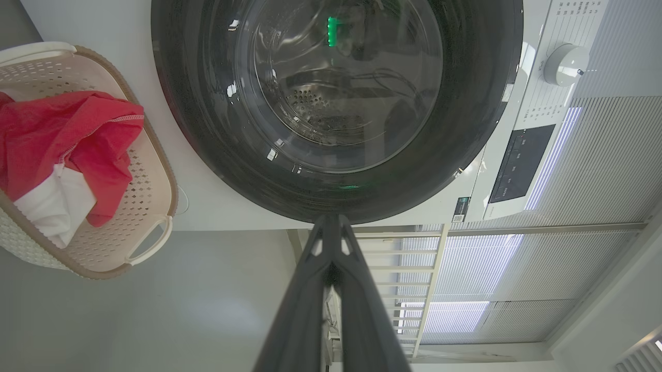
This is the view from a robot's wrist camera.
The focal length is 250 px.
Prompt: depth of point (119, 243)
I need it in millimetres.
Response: roughly 422 mm

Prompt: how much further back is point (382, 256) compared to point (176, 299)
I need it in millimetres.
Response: roughly 1231 mm

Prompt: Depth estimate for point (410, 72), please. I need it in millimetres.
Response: roughly 383 mm

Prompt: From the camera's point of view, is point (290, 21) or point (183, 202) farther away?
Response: point (183, 202)

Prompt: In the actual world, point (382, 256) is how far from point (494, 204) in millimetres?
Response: roughly 1476 mm

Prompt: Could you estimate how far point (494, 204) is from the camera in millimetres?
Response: roughly 513 mm

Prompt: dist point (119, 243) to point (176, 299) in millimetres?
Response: roughly 346 mm

